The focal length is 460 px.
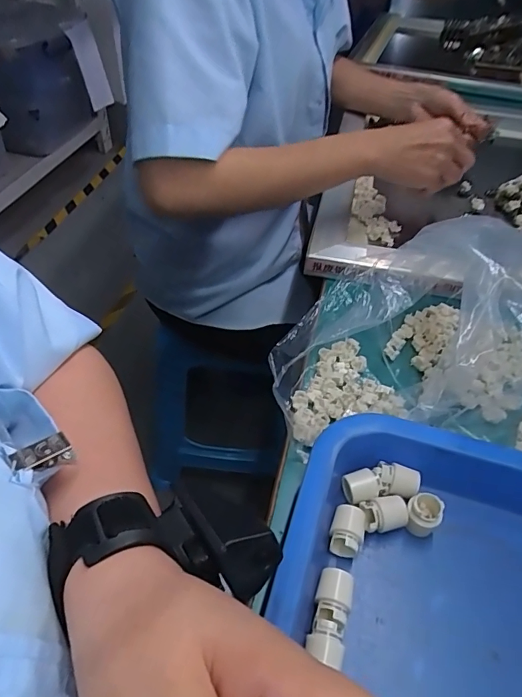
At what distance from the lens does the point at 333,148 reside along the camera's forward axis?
0.47 metres

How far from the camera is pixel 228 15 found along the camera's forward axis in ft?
1.41

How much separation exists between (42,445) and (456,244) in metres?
0.34

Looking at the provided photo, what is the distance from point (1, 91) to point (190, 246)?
5.269ft

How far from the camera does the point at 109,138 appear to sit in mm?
2275

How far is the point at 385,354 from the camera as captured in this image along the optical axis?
40.6cm

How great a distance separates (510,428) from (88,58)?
2357 millimetres

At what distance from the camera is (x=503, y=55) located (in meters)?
1.11

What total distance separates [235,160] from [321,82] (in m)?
0.23

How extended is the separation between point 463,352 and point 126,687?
27.2 centimetres

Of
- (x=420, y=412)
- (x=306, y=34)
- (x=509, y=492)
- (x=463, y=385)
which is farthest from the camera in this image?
(x=306, y=34)

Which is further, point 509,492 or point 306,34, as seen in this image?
point 306,34

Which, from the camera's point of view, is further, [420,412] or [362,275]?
[362,275]

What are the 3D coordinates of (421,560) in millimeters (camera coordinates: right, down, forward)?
(103, 136, 293)

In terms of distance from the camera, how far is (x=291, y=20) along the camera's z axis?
53.1 centimetres

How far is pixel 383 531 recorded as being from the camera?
0.29 m

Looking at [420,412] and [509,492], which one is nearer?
[509,492]

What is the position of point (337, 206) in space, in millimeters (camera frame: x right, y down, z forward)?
(87, -159, 514)

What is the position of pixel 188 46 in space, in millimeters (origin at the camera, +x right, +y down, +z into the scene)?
(-65, -272, 412)

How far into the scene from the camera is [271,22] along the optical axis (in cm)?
48.9

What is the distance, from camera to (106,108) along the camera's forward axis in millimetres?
2160

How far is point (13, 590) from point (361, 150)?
465 mm

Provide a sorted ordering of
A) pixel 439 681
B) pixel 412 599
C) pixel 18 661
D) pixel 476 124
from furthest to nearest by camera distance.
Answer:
1. pixel 476 124
2. pixel 412 599
3. pixel 439 681
4. pixel 18 661
